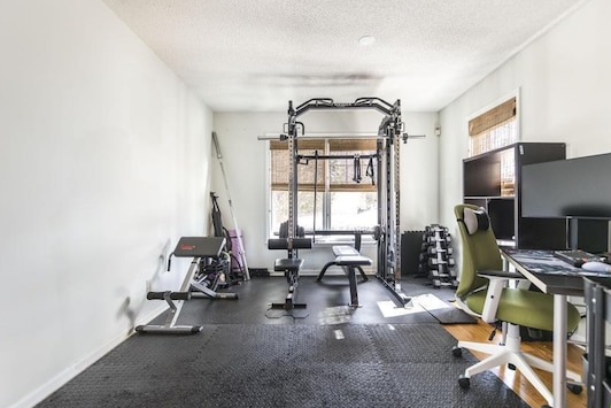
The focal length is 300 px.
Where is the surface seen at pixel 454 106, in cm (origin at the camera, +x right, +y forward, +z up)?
(223, 442, 146)

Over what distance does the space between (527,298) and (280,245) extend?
2589mm

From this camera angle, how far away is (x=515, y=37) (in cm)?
272

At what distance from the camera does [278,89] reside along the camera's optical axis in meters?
3.98

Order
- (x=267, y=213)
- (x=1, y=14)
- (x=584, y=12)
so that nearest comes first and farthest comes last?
1. (x=1, y=14)
2. (x=584, y=12)
3. (x=267, y=213)

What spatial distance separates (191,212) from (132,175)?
1.41m

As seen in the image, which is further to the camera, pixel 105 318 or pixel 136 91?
pixel 136 91

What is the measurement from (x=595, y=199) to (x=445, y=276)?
247 centimetres

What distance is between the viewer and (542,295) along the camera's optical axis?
187cm

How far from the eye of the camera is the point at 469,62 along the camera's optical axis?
3221mm

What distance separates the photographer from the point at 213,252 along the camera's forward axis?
291cm

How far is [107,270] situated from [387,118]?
345cm

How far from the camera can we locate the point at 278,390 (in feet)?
5.98

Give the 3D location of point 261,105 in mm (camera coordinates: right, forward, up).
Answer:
(-672, 4610, 1515)

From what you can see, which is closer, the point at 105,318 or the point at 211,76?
the point at 105,318

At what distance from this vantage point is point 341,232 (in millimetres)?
4303

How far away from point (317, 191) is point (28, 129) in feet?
12.3

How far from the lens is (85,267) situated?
2136mm

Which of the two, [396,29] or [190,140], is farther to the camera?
[190,140]

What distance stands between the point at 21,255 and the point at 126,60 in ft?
5.89

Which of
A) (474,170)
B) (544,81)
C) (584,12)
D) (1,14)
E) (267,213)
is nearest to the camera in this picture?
(1,14)

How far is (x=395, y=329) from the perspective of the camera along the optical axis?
8.85 ft

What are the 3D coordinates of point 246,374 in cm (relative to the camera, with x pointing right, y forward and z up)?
(-39, 200, -114)
